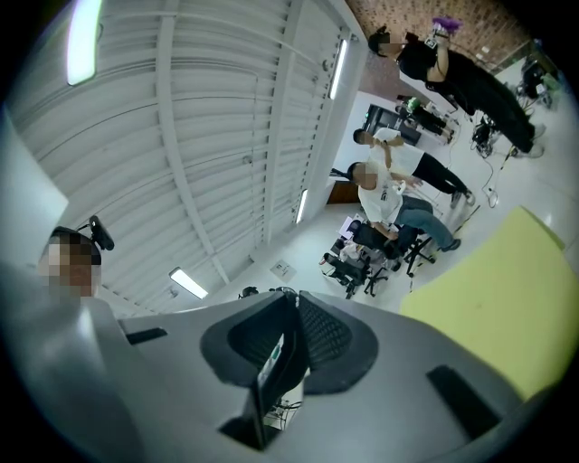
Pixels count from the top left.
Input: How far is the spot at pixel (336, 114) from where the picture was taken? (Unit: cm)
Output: 275 cm
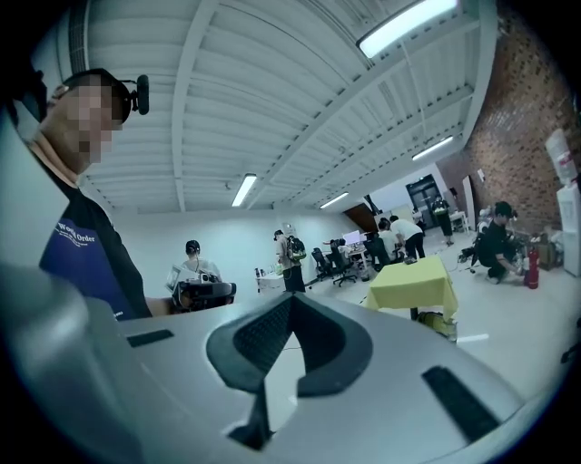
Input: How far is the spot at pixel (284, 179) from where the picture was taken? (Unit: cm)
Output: 328 cm
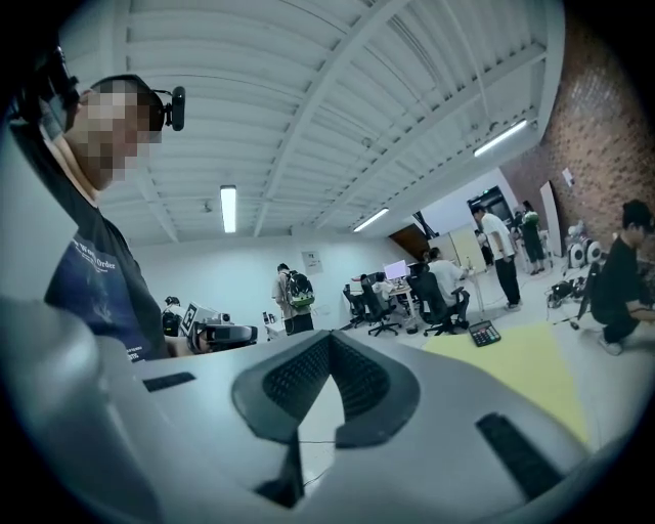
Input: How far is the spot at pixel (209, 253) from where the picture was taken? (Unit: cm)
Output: 272 cm
